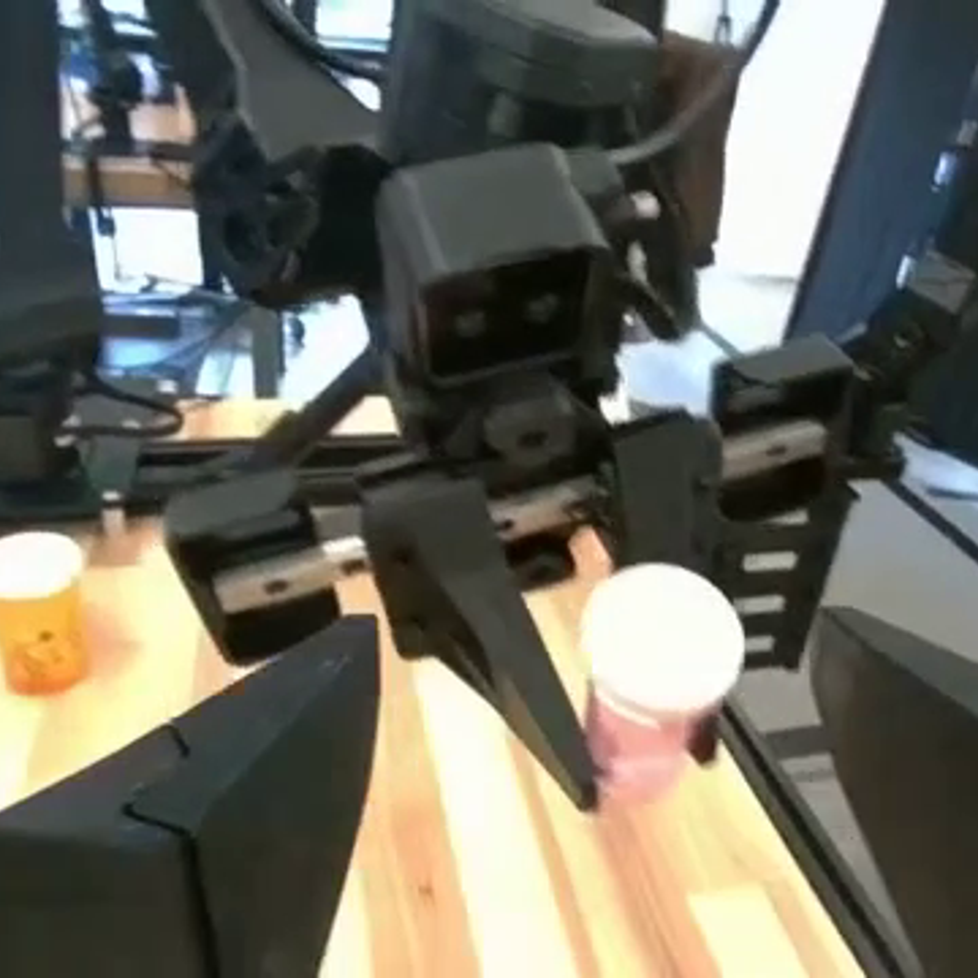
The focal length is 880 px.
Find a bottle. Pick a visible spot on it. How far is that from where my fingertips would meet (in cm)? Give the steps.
Where the fingertips would meet: pixel (596, 651), depth ~ 11.0 cm
Bottle: pixel (656, 683), depth ~ 14.4 cm
Forward = object depth - fingertip depth = 14.4 - 11.0 = 3.4 cm
Right of the fingertips ~ 1.3 cm
Down from the fingertips ~ 1.1 cm
Total distance = sqrt(forward**2 + right**2 + down**2) = sqrt(3.4**2 + 1.3**2 + 1.1**2) = 3.8 cm
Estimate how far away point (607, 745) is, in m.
0.165
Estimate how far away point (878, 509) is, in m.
2.572
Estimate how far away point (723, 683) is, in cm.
14.5
